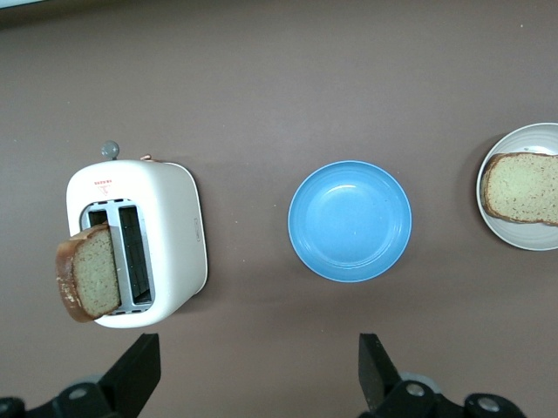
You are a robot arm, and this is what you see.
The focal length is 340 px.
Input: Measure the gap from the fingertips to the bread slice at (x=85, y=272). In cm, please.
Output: 30.4 cm.
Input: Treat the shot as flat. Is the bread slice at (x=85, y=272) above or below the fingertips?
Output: Above.
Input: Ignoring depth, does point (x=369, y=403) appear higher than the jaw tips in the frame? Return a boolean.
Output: False.
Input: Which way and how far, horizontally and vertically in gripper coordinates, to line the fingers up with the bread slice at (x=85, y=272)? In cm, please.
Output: Left by 21.3 cm; down by 2.5 cm.
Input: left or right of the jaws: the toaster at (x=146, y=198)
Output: Left.
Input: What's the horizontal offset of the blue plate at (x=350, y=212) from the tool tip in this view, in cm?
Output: Right by 12.2 cm.
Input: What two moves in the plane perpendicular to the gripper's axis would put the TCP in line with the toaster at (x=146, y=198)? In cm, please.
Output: Left by 16.1 cm; up by 5.7 cm.
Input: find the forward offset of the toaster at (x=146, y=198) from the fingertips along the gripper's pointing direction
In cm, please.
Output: 26.7 cm.
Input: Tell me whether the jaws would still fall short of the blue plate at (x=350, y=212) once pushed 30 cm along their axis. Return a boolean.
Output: True
